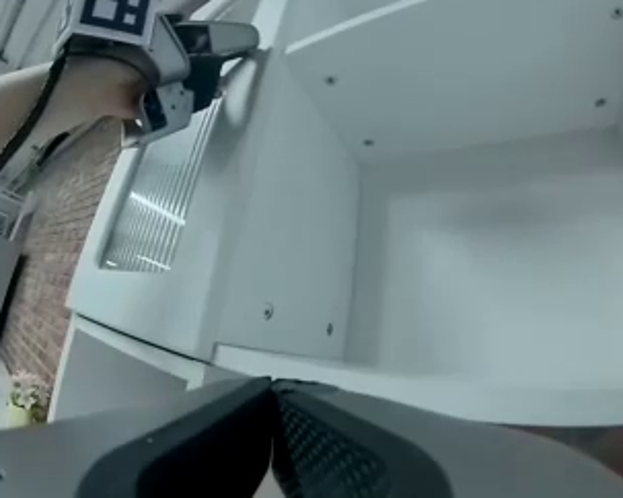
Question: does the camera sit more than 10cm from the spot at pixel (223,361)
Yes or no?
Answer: yes

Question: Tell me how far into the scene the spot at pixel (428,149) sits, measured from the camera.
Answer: About 44.3cm from the camera.

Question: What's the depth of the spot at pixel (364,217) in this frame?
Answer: Somewhere near 47.2cm.

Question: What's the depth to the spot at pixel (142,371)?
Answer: The spot at pixel (142,371) sits about 42.5cm away.

